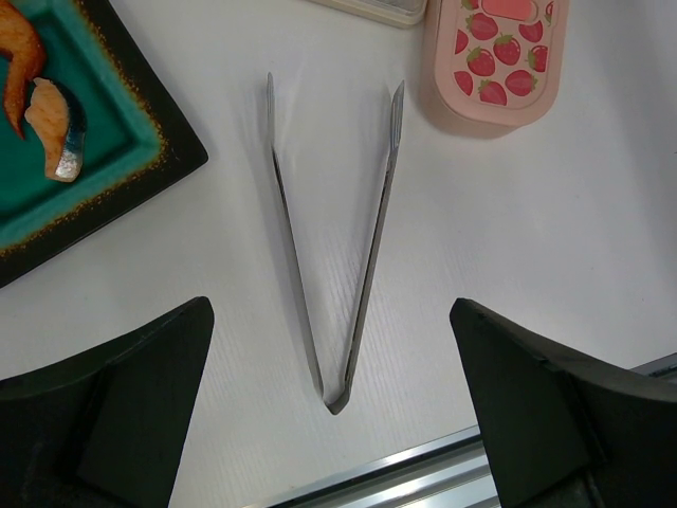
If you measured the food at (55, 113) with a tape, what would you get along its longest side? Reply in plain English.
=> My estimate is 0.07m.
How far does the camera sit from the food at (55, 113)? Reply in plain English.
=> Approximately 0.30m.
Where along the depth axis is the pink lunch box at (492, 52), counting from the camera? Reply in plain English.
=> 0.32m or so.
